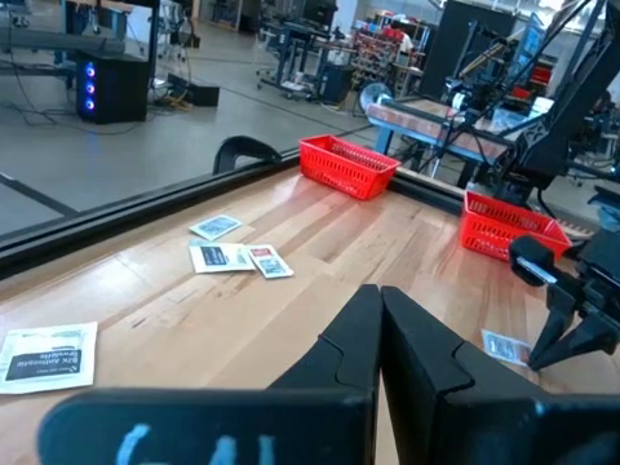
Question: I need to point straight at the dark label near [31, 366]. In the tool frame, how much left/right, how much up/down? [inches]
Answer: left by 8.0 inches and down by 4.1 inches

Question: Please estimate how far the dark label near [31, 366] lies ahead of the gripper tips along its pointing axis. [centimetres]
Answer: 11.2 centimetres

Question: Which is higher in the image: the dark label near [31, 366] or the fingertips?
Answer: the fingertips

